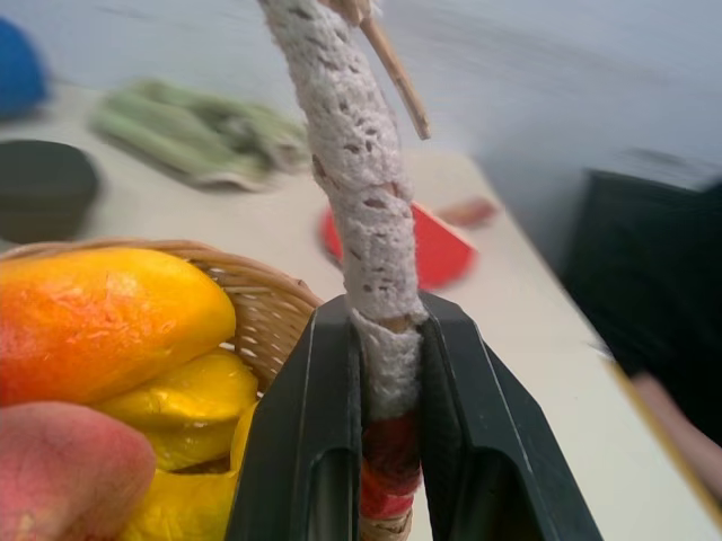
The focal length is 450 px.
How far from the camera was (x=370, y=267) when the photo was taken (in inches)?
2.80

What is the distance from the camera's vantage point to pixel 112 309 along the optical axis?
17.1cm

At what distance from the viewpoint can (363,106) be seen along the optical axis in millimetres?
66

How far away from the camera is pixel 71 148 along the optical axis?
0.353 m

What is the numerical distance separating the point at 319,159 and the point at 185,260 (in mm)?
158

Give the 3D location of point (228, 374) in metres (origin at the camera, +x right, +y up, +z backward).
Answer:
(-0.061, -0.051, -0.216)

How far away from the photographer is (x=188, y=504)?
0.155 m

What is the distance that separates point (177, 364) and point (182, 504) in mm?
60

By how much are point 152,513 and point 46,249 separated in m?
0.118

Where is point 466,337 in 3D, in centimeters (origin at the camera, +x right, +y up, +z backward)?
(1.8, -1.1, -7.1)

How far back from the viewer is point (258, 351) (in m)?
0.227

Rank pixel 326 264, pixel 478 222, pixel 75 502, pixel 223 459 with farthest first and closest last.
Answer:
pixel 478 222 > pixel 326 264 > pixel 223 459 > pixel 75 502

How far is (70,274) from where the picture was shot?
0.170 meters

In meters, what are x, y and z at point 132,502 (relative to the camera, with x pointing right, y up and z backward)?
(-0.073, -0.077, -0.145)

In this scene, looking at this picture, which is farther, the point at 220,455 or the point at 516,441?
the point at 220,455

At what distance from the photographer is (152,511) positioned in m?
0.150

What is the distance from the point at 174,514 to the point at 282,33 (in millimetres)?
156

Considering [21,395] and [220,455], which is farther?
[220,455]

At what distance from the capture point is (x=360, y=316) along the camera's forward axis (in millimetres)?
74

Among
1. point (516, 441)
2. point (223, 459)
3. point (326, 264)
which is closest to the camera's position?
point (516, 441)

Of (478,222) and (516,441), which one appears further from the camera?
(478,222)
